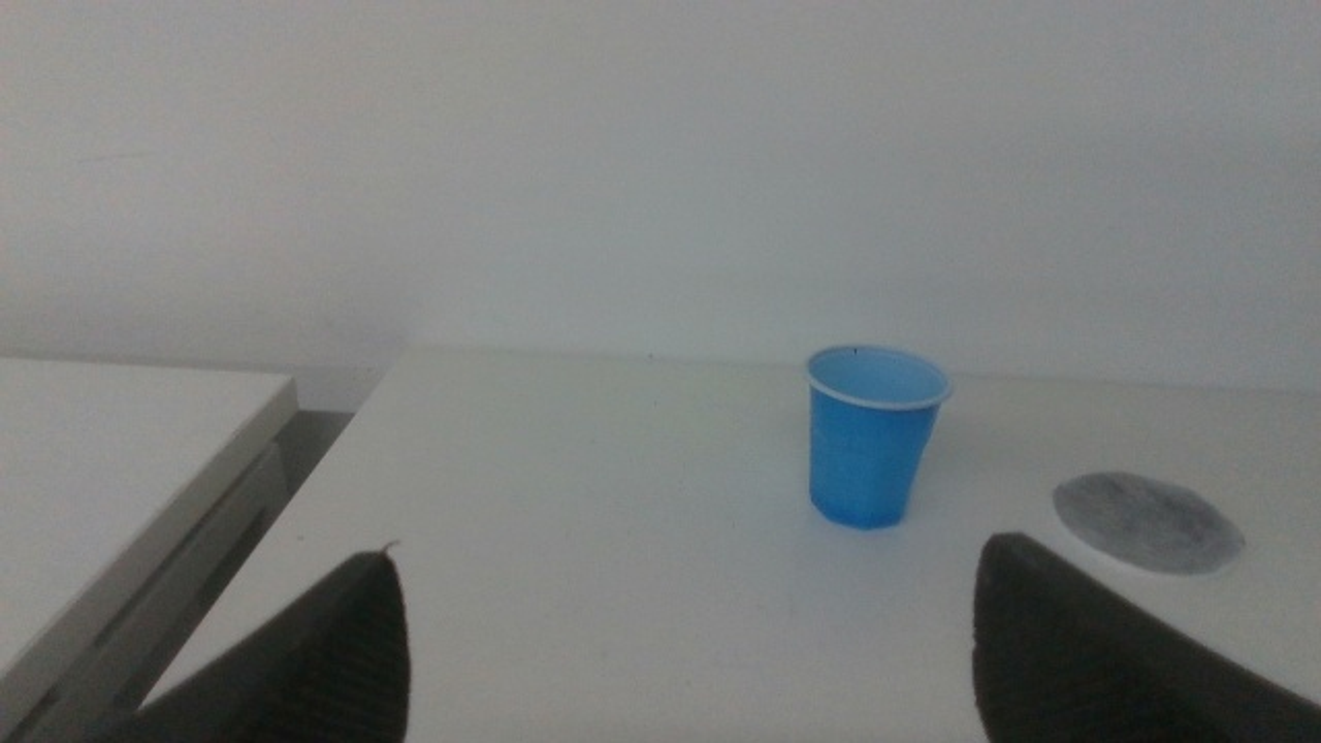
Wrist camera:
Would a ruler show the cup as wider than 3cm?
Answer:
yes
How far do you reckon the mat @ x=1150, y=523 is from the cup @ x=874, y=432 in cm?
Answer:
15.9
What is the distance between the camera and the mat in cm?
Answer:
47.6
Before I go further, how long is the cup in cm?
Answer:
9.6
